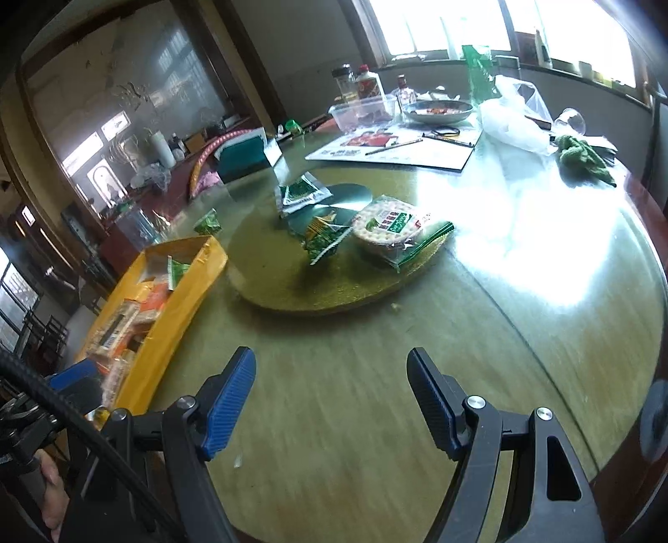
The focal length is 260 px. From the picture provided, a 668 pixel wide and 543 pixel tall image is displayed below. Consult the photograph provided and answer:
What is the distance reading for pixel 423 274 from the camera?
0.24 meters

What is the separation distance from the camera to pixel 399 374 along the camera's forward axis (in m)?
0.19

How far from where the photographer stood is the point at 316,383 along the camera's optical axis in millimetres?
207

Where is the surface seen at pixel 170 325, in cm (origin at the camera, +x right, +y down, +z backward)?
(-17.5, 4.6, -23.8)

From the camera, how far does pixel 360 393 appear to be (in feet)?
0.62

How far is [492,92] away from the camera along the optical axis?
0.46 metres

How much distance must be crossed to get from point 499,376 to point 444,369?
0.04 meters

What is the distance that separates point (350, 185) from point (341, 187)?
13mm

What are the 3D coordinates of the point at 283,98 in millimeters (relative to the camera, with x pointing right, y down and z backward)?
(-344, -1335, -1495)

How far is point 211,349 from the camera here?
0.893 feet

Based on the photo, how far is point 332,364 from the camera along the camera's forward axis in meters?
0.21

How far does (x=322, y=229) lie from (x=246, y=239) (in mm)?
167

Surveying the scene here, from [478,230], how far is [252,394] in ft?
0.93

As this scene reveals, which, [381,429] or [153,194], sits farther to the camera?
[153,194]

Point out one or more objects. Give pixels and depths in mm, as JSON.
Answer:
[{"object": "raised gold-green turntable", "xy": [284, 276], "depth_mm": 280}]

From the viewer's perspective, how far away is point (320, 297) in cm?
24.4

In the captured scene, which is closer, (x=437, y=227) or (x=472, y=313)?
(x=472, y=313)

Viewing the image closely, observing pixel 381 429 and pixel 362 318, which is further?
pixel 362 318
